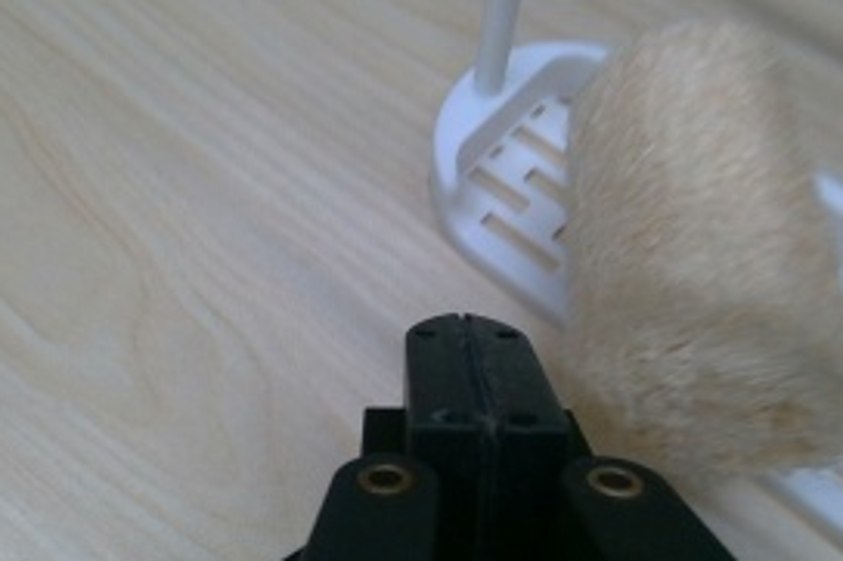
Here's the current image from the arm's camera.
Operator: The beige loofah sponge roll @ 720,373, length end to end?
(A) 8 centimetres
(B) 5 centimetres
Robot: (A) 8 centimetres
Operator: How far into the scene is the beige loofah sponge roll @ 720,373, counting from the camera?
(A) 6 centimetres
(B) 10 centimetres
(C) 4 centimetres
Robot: (B) 10 centimetres
